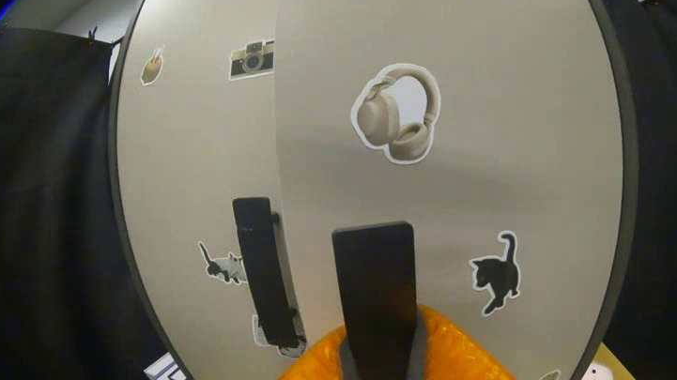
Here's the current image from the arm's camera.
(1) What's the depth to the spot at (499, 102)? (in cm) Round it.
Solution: 13
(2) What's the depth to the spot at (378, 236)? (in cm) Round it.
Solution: 11
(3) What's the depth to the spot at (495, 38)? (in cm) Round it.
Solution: 12
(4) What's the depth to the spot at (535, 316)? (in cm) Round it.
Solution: 14
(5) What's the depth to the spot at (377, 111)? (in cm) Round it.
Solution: 13
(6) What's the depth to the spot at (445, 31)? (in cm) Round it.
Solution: 13
